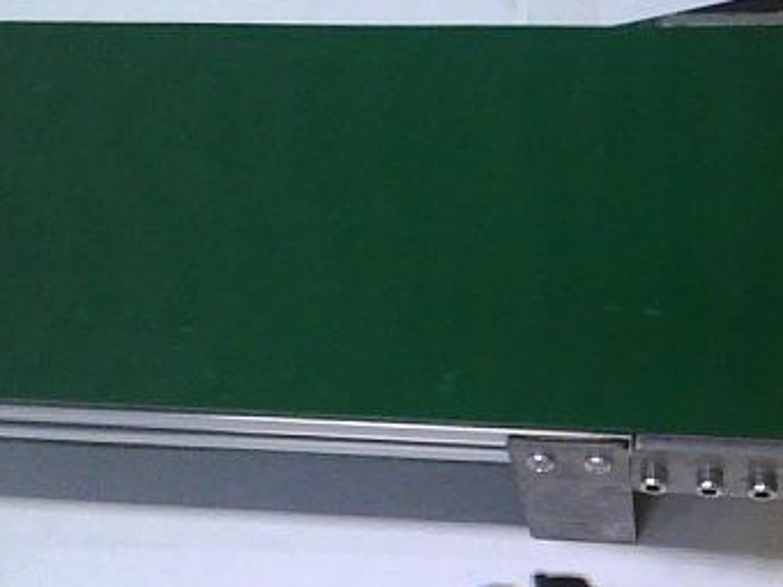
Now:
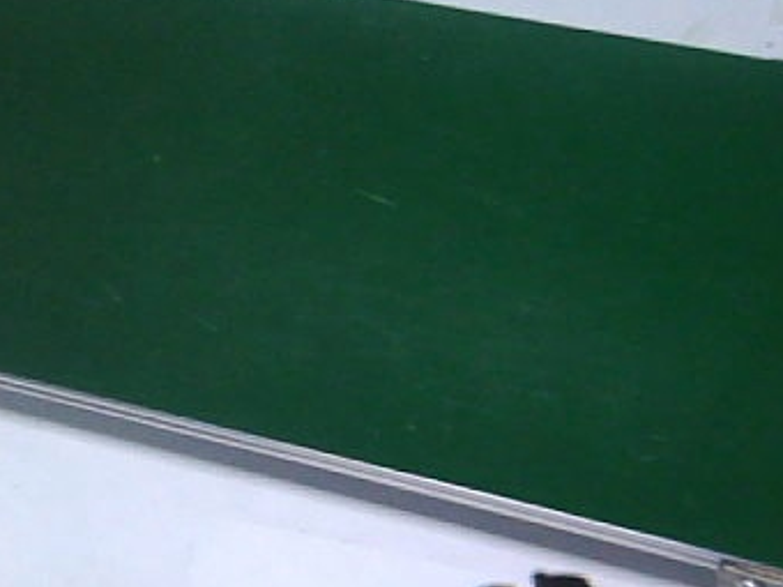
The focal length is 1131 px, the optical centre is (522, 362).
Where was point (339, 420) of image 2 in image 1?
[128, 375]
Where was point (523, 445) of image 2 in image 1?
[311, 368]
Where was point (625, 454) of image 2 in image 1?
[408, 360]
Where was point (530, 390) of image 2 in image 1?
[314, 320]
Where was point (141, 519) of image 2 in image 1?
out of view
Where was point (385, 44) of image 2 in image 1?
[156, 60]
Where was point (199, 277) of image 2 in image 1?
out of view
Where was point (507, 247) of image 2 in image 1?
[282, 205]
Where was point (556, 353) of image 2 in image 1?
[335, 285]
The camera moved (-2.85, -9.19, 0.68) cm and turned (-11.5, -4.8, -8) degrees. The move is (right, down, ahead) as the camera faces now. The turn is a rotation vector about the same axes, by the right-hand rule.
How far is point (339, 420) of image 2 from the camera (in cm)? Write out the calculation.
In image 1: (128, 375)
Lens distortion: small
Corrected for the turn = (128, 375) rotated by (11.5, 4.8, 8) degrees = (242, 100)
Parallax in y = 100 - 420 = -320 px
Pixels from centre = 100 - 362 = -262 px
Depth = (focal length * move down - pixels from centre * move ahead) / parallax = (1131 * (-9.19) - (-262) * 0.68) / (-320) = (-10393.89 - (-178.16)) / (-320) = -10215.73 / (-320) = 31.9 cm
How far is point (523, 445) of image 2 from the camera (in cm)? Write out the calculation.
In image 1: (311, 368)
Lens distortion: small
Corrected for the turn = (311, 368) rotated by (11.5, 4.8, 8) degrees = (421, 117)
Parallax in y = 117 - 445 = -328 px
Pixels from centre = 117 - 362 = -245 px
Depth = (focal length * move down - pixels from centre * move ahead) / parallax = (1131 * (-9.19) - (-245) * 0.68) / (-328) = (-10393.89 - (-166.6)) / (-328) = -10227.29 / (-328) = 31.2 cm
